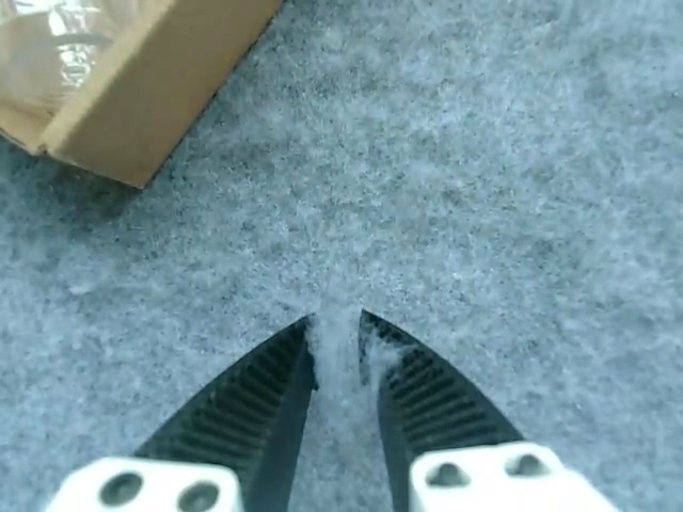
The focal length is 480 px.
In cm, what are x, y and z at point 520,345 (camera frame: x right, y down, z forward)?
(4.8, 2.4, 12.9)

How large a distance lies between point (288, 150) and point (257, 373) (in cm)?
6.3

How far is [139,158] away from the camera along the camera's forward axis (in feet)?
0.417

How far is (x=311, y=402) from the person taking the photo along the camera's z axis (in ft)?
0.437

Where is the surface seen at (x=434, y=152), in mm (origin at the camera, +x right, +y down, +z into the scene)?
(26, -28, 133)

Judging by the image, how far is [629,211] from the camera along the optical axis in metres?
0.128

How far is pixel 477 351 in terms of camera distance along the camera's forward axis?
0.130 m

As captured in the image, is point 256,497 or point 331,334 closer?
point 256,497

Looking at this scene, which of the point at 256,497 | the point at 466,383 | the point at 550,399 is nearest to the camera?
the point at 256,497

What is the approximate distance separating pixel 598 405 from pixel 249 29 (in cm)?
13.7

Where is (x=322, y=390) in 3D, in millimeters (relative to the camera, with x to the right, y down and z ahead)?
(-5, 38, 133)

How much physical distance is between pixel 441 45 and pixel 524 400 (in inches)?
3.91

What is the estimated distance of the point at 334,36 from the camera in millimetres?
137

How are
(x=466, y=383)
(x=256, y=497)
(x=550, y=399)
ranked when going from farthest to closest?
(x=550, y=399) > (x=466, y=383) > (x=256, y=497)

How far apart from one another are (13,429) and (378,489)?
107 millimetres

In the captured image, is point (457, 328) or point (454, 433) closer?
point (454, 433)

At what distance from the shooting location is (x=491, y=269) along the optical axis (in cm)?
13.0

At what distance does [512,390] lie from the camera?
0.128 m

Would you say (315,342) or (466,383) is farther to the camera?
(315,342)

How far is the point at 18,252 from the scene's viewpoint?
0.143 metres

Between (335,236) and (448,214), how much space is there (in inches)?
1.25

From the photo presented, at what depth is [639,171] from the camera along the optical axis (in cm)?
12.8

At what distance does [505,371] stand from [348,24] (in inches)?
4.16
